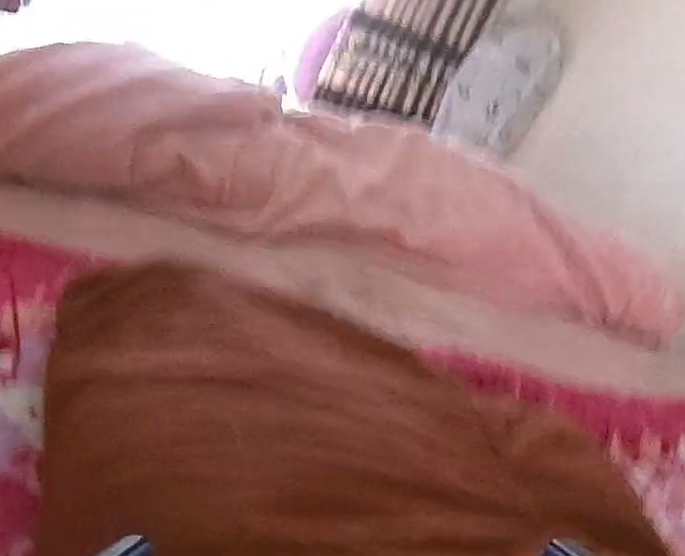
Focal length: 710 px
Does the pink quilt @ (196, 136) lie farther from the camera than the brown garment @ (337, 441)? yes
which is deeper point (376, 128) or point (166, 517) point (376, 128)
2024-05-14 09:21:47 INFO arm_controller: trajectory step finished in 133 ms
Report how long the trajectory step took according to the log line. 133 ms
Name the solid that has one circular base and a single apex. A cone
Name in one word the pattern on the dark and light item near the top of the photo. Stripes
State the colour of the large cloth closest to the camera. The large cloth closest to the camera is rust-brown.
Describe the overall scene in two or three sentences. A tilted, slightly blurry view shows several pieces of soft fabric laid out, with a large plain cloth in front and a puffy bundle behind it. A patterned sheet shows at the sides, and there are a few other items near a pale wall and a very bright area at the top.
